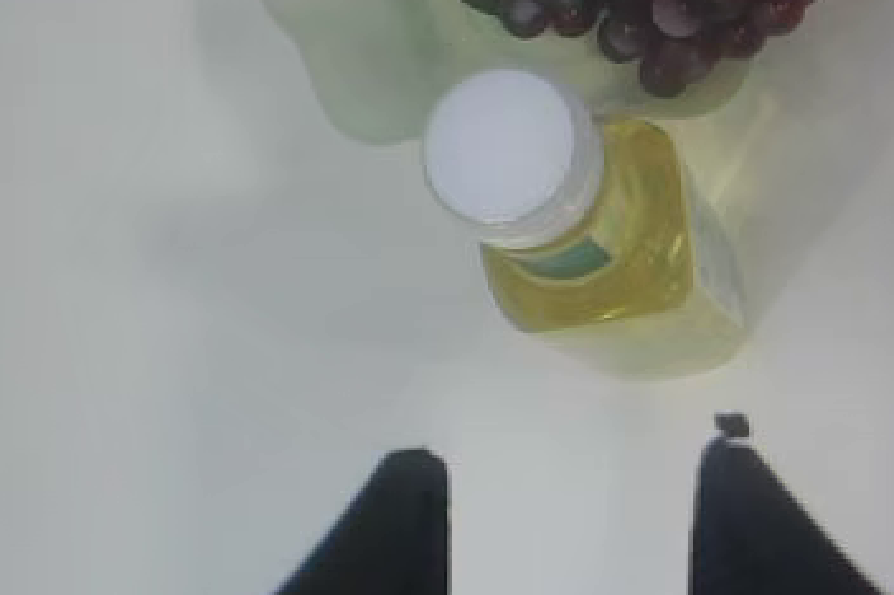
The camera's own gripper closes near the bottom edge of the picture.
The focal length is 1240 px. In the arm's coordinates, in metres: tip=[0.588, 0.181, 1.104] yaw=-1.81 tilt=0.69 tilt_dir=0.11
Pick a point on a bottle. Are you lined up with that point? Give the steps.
Bottle: pixel (608, 260)
Spot straight below the gripper: (822, 561)
Gap right in the picture ≈ -0.041 m
Gap up in the picture ≈ 0.076 m
Picture right, in the arm's axes = (cos(yaw), sin(yaw)) = (cos(-1.81), sin(-1.81)) = (-0.237, -0.972)
Picture up, in the arm's axes = (-sin(yaw), cos(yaw)) = (0.972, -0.237)
Move = gap right × picture right + gap up × picture up = -0.041 × (-0.237, -0.972) + 0.076 × (0.972, -0.237) = (0.084, 0.022) m
Goal = tip + move = (0.588, 0.181) + (0.084, 0.022) = (0.672, 0.203) m
Distance to move = √(0.084² + 0.022²) = 0.087 m
Lined up (within 0.02 m)? 0.087 ≥ 0.02, so no
